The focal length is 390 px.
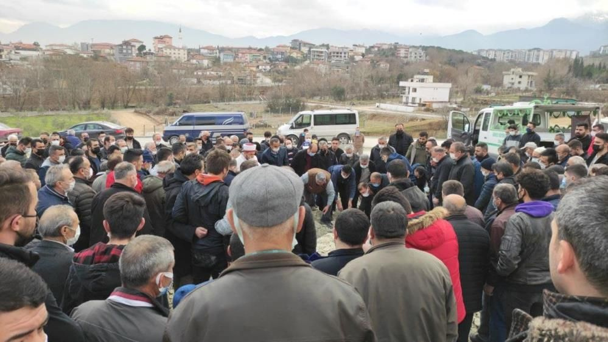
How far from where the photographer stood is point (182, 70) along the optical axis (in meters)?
68.5

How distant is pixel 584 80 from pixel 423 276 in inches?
3634

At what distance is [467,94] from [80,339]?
3315 inches

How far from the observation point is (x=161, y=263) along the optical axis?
7.63ft

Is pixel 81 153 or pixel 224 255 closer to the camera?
pixel 224 255

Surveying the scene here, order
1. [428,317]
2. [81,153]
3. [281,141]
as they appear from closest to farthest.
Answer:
[428,317]
[81,153]
[281,141]

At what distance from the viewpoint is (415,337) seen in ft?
7.83

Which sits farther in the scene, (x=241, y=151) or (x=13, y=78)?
(x=13, y=78)

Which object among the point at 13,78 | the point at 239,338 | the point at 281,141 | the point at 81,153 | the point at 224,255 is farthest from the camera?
the point at 13,78

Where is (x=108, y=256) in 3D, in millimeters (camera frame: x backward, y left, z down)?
(-2635, 1319, 576)

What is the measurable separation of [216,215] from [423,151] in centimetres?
658

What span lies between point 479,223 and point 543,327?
10.1 feet

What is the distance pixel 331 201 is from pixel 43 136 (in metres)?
7.89

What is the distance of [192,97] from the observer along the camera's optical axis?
5962 centimetres

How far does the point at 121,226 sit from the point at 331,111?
2133 centimetres

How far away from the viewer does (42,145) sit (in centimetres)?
789

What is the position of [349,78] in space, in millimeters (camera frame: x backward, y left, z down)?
(-77312, -8896, -18212)

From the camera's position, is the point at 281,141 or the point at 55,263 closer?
the point at 55,263

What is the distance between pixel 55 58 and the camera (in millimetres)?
56281

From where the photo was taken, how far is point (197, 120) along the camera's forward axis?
77.4 feet

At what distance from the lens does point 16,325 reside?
4.71 feet

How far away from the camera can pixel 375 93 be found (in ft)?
237

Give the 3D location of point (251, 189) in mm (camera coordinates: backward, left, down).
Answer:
(-1386, 187, 66)
